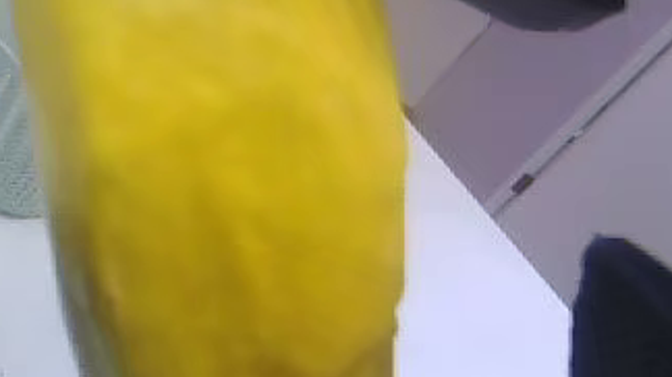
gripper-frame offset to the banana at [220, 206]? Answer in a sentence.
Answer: The three-part move needed to put the fingertips on the banana at [220, 206] is 0.6 centimeters left, 2.7 centimeters up and 2.2 centimeters back.
